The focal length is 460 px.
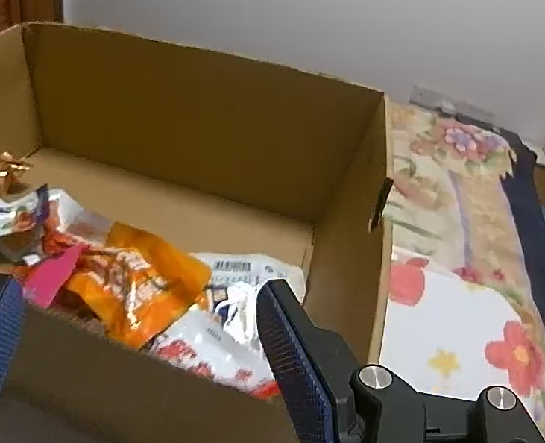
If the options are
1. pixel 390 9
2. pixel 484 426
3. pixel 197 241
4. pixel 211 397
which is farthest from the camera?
pixel 390 9

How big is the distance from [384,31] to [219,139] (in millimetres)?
1719

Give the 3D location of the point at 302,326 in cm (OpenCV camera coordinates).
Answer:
(0.7, 2.3, 10.1)

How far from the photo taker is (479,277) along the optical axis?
80.0cm

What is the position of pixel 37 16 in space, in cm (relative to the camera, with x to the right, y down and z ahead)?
(-107.5, -97.4, 180.4)

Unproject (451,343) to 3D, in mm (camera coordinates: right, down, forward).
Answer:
(134, 89, 309)

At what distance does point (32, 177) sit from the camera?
0.353 metres

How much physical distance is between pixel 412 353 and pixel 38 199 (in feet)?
0.939

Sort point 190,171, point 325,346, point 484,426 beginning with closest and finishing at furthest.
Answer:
point 484,426, point 325,346, point 190,171

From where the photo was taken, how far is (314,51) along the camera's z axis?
6.342 feet

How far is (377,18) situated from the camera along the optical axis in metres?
1.784

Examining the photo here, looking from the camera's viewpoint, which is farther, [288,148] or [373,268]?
[288,148]

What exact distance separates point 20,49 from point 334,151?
270 mm

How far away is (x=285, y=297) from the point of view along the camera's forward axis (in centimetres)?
11.1

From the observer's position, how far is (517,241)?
922mm

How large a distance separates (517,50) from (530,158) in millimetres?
782

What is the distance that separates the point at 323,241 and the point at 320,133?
76 mm

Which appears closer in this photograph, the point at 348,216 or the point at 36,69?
the point at 348,216

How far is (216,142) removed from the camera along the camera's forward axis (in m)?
0.351

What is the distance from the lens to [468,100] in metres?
1.900

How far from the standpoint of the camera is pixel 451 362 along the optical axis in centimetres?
29.7

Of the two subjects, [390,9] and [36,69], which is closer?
[36,69]

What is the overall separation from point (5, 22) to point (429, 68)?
1665mm
